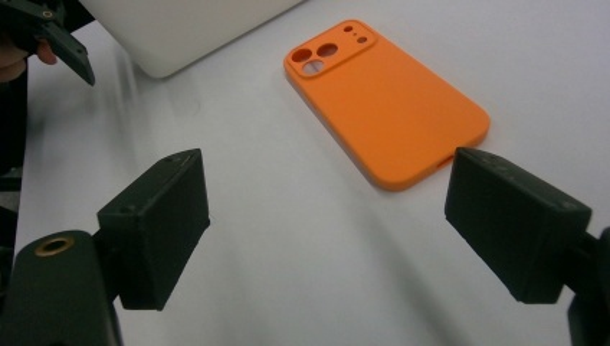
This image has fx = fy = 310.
**What's the depth of the orange case near (x=389, y=101) in this frame? (Unit: millimetres) Reply in plain English.**
200 mm.

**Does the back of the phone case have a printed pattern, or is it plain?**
The back of the phone case is plain, with no printed pattern.

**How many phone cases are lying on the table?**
There is one phone case on the table.

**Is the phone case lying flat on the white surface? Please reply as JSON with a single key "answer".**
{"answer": "yes"}

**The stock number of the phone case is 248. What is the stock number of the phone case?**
The stock number of the phone case is 248.

**Tell me the distance between the spot at (x=217, y=188) and the orange case near (x=389, y=101). (Unit: millimetres) Reply in plain English.**
127 mm

